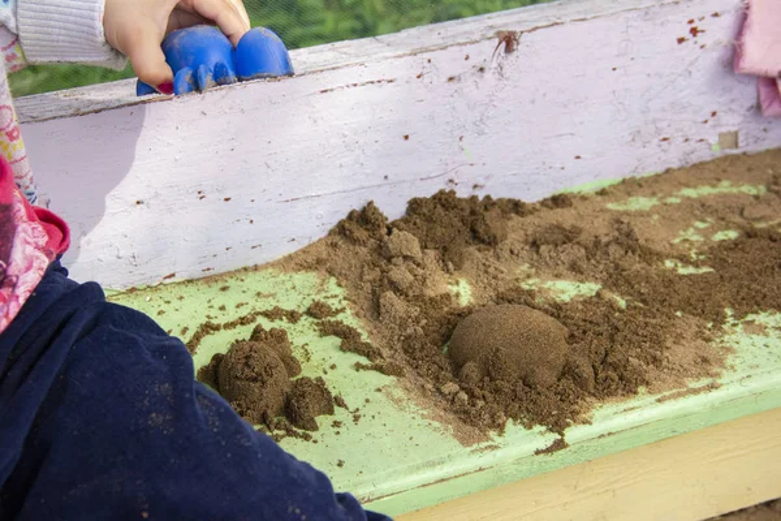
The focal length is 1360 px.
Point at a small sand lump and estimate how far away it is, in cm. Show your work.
Pixel: (510, 345)
Opposite edges: (451, 339), (566, 351)
Apparent size = √((566 - 451)² + (351 - 339)²) = 116 px
True size ≈ 7.2 cm
Depth = focal length × true size / apparent size = 1360 × 7.2 / 116 = 84.4 cm
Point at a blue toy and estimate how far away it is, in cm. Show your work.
Pixel: (220, 59)
Opposite edges: (138, 81), (287, 52)
Apparent size = √((287 - 138)² + (81 - 52)²) = 152 px
True size ≈ 9.9 cm
Depth = focal length × true size / apparent size = 1360 × 9.9 / 152 = 88.6 cm
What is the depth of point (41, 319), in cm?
67.8
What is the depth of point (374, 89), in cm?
95.8
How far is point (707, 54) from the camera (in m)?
1.04
